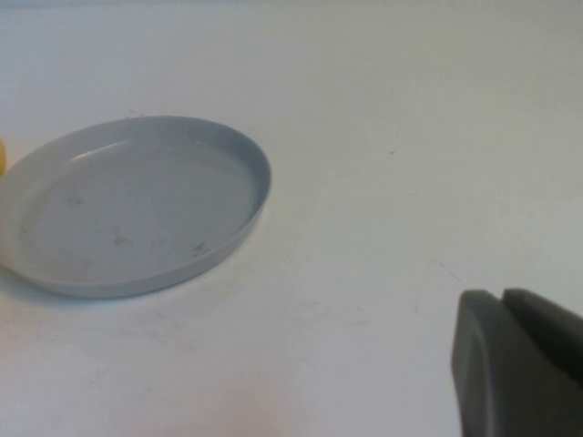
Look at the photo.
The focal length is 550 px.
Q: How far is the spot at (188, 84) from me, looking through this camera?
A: 50.1 cm
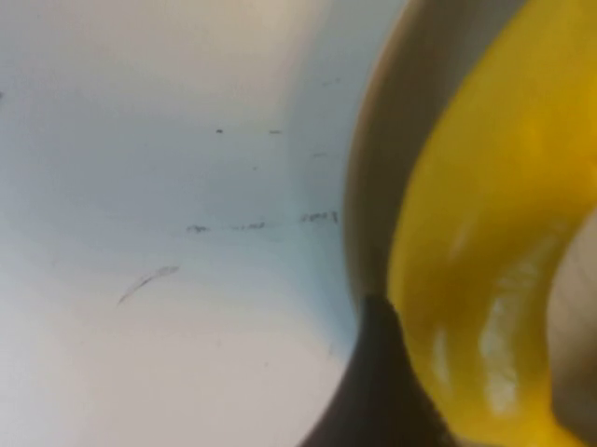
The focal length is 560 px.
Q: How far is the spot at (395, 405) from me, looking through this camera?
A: 7.5 cm
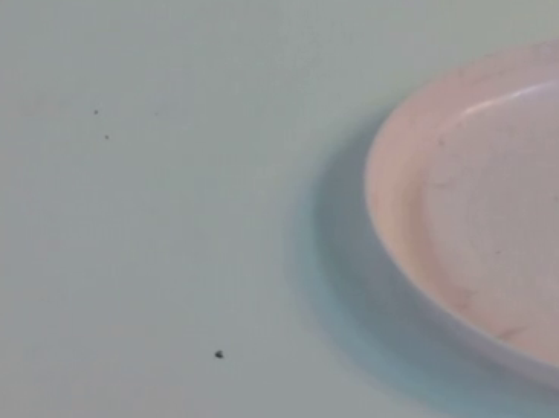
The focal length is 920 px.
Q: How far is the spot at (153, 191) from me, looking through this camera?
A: 35.9 cm
